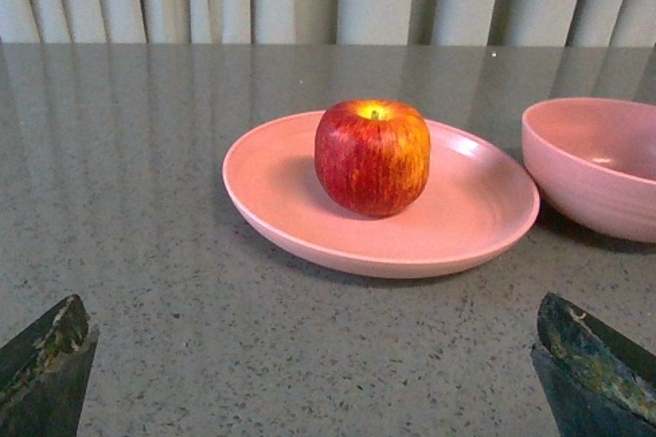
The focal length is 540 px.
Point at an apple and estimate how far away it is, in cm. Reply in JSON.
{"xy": [371, 156], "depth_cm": 29.5}
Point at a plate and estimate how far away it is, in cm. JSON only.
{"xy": [469, 223], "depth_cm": 32.3}
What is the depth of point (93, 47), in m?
0.689
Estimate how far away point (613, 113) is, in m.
0.382
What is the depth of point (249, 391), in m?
0.223
